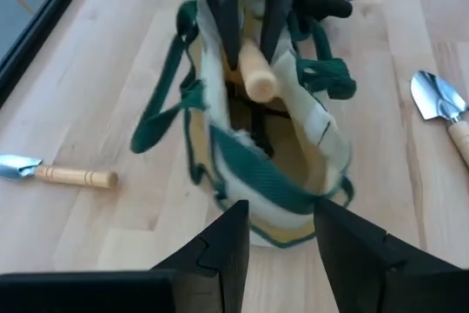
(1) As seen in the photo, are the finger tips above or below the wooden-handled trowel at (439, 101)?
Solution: Below
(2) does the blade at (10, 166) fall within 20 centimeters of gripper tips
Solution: No
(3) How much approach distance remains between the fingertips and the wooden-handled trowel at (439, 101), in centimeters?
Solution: 20.2 centimeters
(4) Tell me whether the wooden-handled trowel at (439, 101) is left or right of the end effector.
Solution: Right
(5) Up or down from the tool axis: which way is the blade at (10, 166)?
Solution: Down
